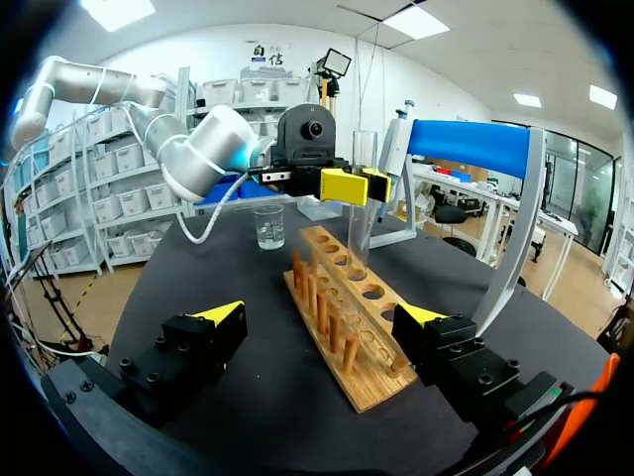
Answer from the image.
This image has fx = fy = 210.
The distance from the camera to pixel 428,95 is 2.7 m.
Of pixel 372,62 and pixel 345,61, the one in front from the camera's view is pixel 345,61.
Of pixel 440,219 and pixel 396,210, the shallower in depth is pixel 440,219.
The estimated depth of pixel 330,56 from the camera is 1.2 m.
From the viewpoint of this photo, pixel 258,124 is 1.5 m away.
